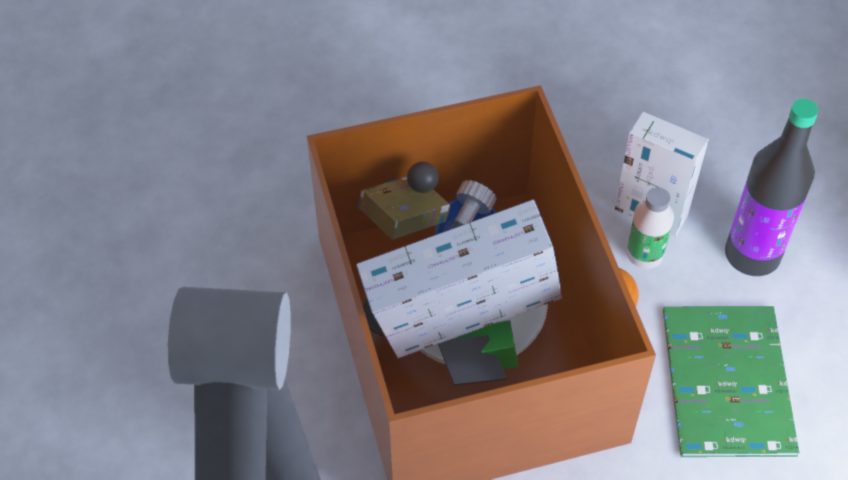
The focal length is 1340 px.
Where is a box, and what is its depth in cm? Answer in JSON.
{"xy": [462, 279], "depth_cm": 146.4}
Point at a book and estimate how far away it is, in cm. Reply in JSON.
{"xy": [729, 382], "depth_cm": 167.8}
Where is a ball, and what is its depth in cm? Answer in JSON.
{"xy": [422, 177], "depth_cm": 165.9}
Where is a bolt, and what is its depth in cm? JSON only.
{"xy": [473, 202], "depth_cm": 168.3}
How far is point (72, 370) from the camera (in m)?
1.702
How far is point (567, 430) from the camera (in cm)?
155.9
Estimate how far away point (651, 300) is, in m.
1.757
